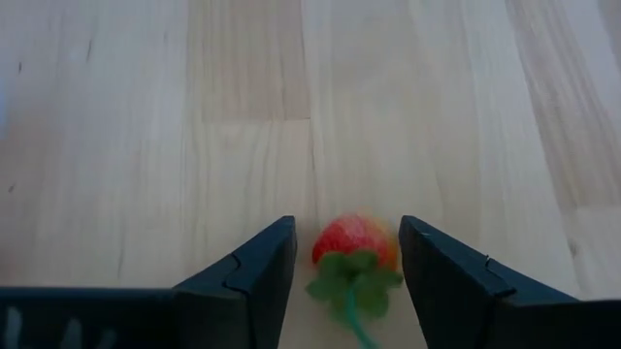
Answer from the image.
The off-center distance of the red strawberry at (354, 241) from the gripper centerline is 0.3 cm right.
